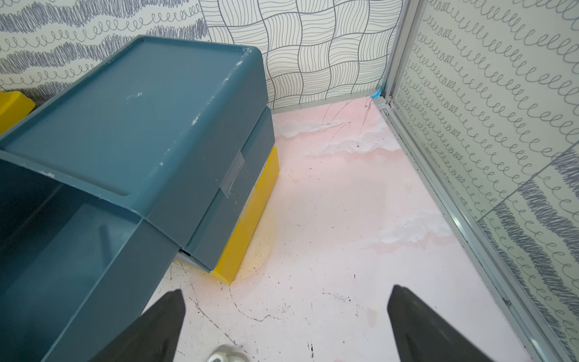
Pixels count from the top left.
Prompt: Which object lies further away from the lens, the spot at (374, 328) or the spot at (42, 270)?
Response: spot at (374, 328)

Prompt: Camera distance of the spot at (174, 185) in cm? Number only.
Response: 16.7

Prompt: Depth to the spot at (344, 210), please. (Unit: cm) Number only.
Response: 38.2

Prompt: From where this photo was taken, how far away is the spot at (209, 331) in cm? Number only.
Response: 30.0

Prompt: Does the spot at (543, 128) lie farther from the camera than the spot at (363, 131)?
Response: no

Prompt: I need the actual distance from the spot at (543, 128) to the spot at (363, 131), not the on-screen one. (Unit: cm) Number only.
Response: 25.6

